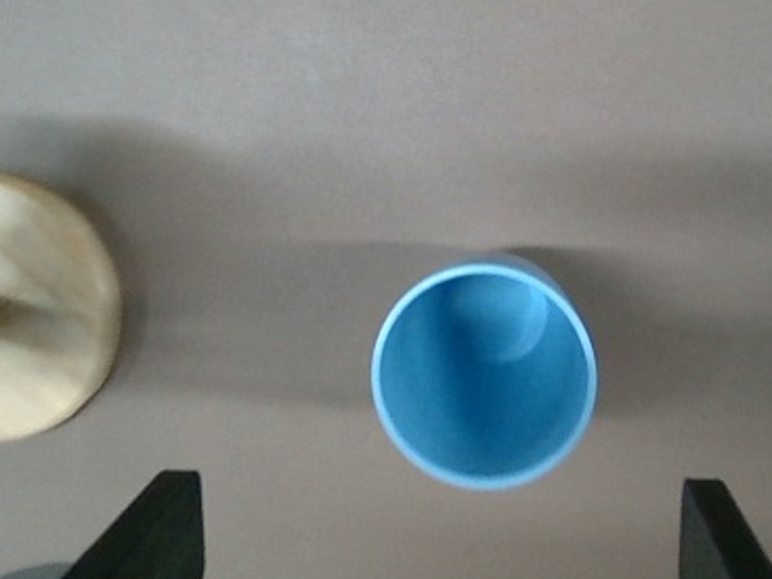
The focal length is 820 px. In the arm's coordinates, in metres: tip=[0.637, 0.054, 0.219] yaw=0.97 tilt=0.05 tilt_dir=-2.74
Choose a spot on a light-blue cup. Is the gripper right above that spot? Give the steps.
Light-blue cup: at (481, 355)
Where the gripper would land: (495, 321)
Gap right in the image ≈ -0.006 m
Gap up in the image ≈ -0.016 m
Image right, in the arm's axes = (cos(yaw), sin(yaw)) = (cos(0.97), sin(0.97)) = (0.565, 0.825)
Image up, in the arm's axes = (-sin(yaw), cos(yaw)) = (-0.825, 0.565)
Move = gap right × image right + gap up × image up = -0.006 × (0.565, 0.825) + (-0.016) × (-0.825, 0.565) = (0.010, -0.014) m
Target = tip + move = (0.637, 0.054) + (0.010, -0.014) = (0.647, 0.040) m
Length of the move = √(0.010² + (-0.014)²) = 0.017 m
Lined up (within 0.02 m)? 0.017 < 0.02, so yes
